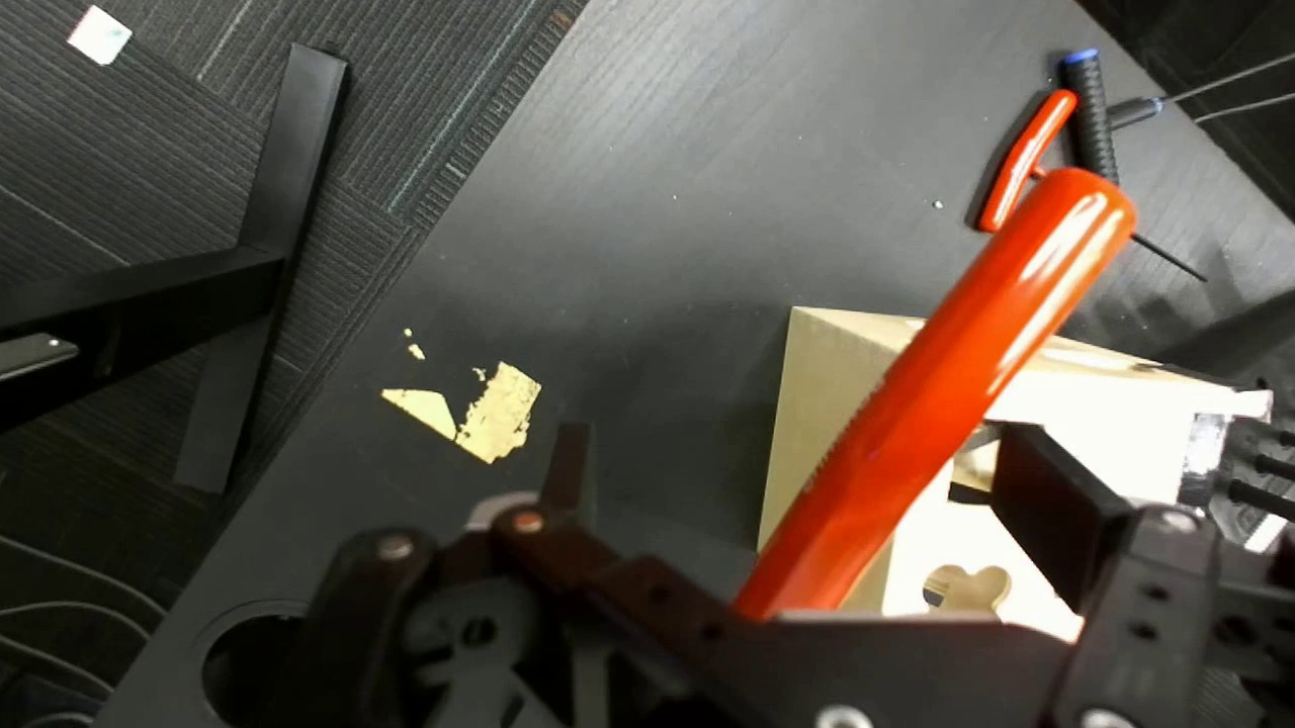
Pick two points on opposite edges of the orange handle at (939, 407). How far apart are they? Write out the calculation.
Physical size ≈ 1.9 cm
Endpoints: (889, 368), (971, 433)
Apparent size = √((971 - 889)² + (433 - 368)²) = 105 px
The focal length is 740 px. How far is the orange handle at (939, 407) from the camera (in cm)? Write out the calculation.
Distance from the camera = focal length · physical size / apparent size = 740 · 1.9 / 105 = 13.4 cm
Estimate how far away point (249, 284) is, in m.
0.87
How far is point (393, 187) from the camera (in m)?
1.04
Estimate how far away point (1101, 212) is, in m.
0.13
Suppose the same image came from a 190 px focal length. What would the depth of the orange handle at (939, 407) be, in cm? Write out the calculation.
Distance from the camera = focal length · physical size / apparent size = 190 · 1.9 / 105 = 3.4 cm
